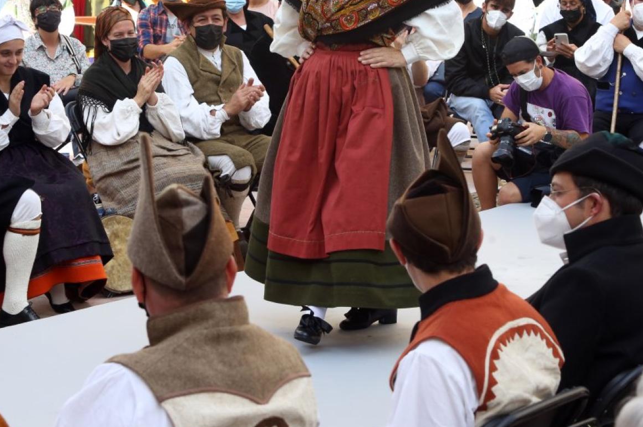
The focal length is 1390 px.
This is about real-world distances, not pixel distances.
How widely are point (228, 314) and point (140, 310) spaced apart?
3289 millimetres

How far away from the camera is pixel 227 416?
2364 mm

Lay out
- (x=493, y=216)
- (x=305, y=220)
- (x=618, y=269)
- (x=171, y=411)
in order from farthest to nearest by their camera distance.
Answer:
(x=493, y=216), (x=305, y=220), (x=618, y=269), (x=171, y=411)

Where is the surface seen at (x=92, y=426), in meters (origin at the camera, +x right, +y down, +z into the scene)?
(-0.38, 0.35, 2.32)

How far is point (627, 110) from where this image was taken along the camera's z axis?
25.2ft

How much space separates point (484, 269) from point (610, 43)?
5.08 m

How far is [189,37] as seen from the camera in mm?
7114

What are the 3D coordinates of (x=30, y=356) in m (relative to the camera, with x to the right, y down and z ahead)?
(-1.03, 0.51, 5.00)

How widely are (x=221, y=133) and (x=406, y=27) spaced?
2478 millimetres

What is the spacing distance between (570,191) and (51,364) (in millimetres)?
2280

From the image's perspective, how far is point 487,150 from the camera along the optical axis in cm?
757

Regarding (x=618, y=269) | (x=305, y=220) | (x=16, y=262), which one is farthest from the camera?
(x=16, y=262)

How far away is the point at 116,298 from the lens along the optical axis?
6.61 metres

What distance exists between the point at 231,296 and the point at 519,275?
352cm

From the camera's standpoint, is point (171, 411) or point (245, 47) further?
point (245, 47)

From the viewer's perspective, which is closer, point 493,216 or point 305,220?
point 305,220

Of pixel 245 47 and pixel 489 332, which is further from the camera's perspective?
pixel 245 47

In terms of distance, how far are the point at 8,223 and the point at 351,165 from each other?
196cm

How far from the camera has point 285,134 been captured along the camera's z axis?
483 cm

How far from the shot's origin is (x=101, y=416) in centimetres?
232

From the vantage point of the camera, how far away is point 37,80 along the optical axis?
637 centimetres

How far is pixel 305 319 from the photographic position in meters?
4.87

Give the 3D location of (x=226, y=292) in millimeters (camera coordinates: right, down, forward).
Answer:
(-172, 143, 2534)
